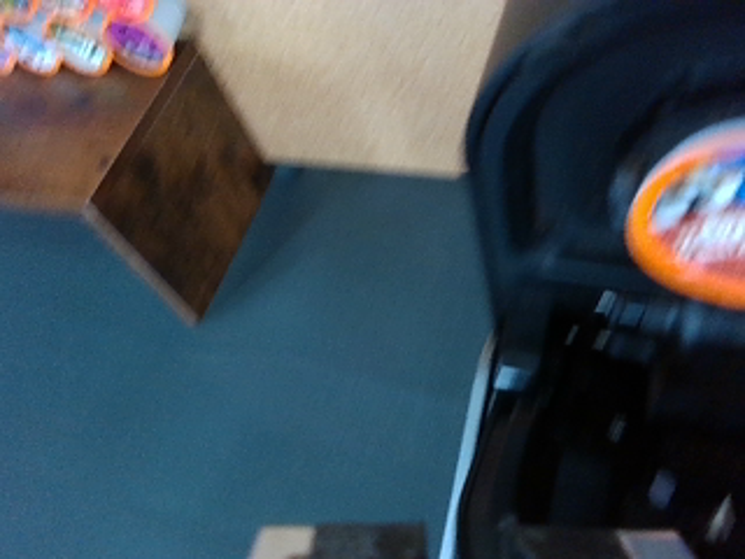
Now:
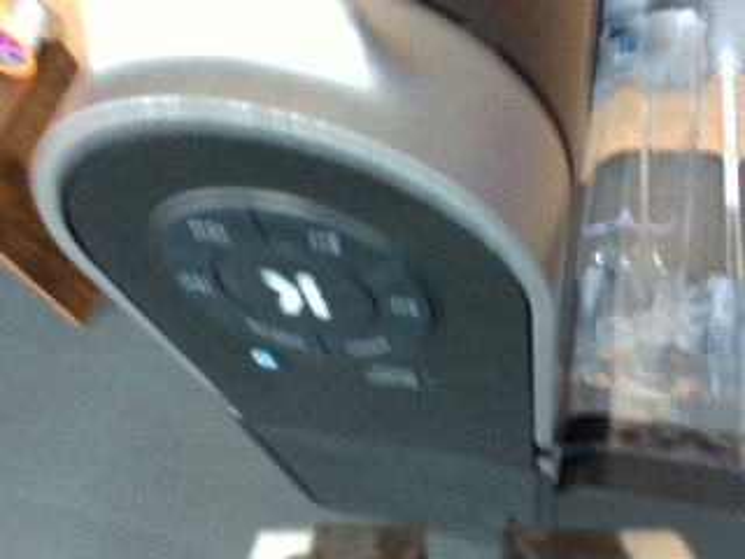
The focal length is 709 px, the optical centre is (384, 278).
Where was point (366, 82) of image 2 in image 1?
out of view
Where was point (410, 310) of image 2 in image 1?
out of view
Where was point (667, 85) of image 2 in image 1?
out of view
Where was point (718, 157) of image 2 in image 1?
out of view
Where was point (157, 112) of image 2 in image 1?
out of view
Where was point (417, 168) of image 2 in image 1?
out of view
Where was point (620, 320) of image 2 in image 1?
out of view
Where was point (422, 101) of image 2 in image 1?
out of view
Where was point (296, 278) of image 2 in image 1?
out of view
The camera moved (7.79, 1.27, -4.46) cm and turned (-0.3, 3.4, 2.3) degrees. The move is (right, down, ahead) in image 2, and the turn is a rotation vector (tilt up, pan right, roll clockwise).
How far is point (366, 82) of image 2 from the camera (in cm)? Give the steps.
Match in image 1: out of view, so can't triangulate
Depth by eye ~ 12.0 cm
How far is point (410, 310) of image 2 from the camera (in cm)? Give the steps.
Match in image 1: out of view, so can't triangulate
Depth by eye ~ 16.2 cm
